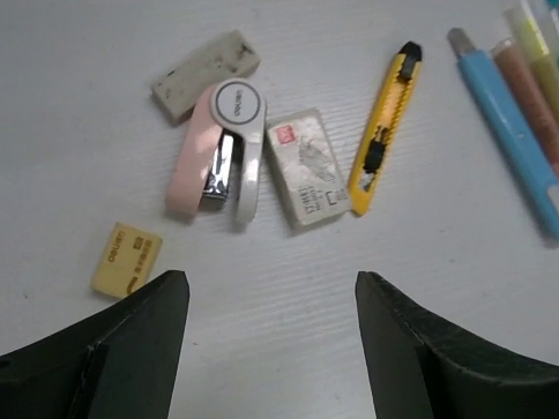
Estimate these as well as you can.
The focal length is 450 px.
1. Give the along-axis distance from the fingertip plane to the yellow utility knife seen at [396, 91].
5.5 in or so.
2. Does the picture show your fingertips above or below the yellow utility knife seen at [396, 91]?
In the picture, the fingertips are below the yellow utility knife seen at [396, 91].
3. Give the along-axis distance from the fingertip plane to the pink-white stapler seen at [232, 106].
3.8 in or so.
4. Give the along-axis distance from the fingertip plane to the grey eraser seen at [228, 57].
5.2 in or so.
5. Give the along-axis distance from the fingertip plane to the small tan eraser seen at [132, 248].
1.8 in or so.
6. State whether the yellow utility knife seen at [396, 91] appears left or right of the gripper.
Right.
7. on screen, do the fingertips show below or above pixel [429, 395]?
In the image, the fingertips are above pixel [429, 395].
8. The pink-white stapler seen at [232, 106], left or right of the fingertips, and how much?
Should be 0.8 in left.
